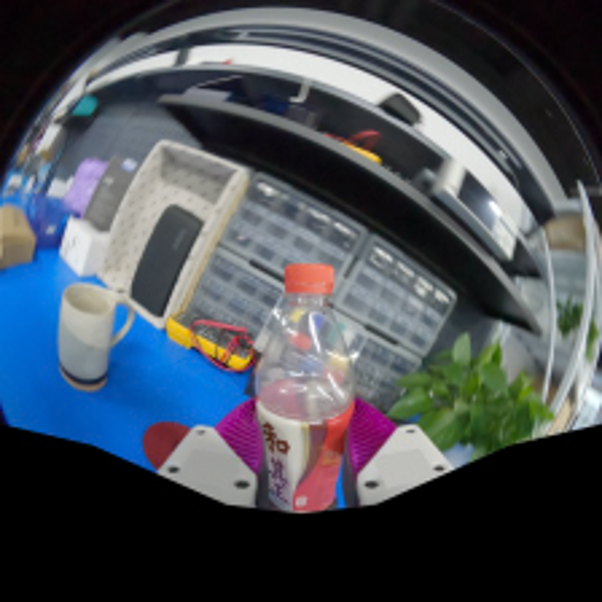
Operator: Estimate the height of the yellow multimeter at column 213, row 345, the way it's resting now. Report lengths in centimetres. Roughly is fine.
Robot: 4 centimetres
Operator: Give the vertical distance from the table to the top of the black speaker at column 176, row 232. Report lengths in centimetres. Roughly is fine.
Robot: 22 centimetres
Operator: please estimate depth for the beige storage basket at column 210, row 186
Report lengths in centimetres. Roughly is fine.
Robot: 45 centimetres
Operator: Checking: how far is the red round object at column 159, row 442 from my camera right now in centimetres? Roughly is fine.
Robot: 18 centimetres
